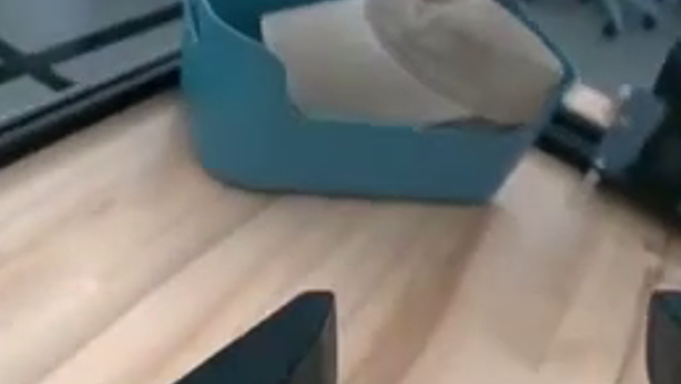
How much distance separates the camera from the teal bin seen at (x=335, y=124)?
[A] 55.9 cm
[B] 37.2 cm
[C] 84.0 cm
Answer:
[A] 55.9 cm
Report the point-to-point distance between the point at (x=364, y=6) and the point at (x=1, y=238).
[A] 17.9 cm
[B] 46.3 cm
[C] 28.8 cm
Answer:
[C] 28.8 cm
Estimate the camera's range to the point at (x=422, y=248).
[A] 59.6 cm
[B] 121.3 cm
Answer:
[A] 59.6 cm
Checking: how far is the point at (x=390, y=206) from my camera right now?
[A] 62.8 cm
[B] 40.1 cm
Answer:
[A] 62.8 cm
From the camera's point of view, is the point at (x=48, y=301) more than 21 cm away?
[A] Yes
[B] No
Answer:
[A] Yes
Guess how far the point at (x=1, y=238) is from the lens.
[A] 85.0 cm
[B] 49.7 cm
Answer:
[B] 49.7 cm
Please estimate how far the point at (x=422, y=248) lies from the teal bin seen at (x=335, y=124).
[A] 11.0 cm
[B] 6.7 cm
Answer:
[A] 11.0 cm
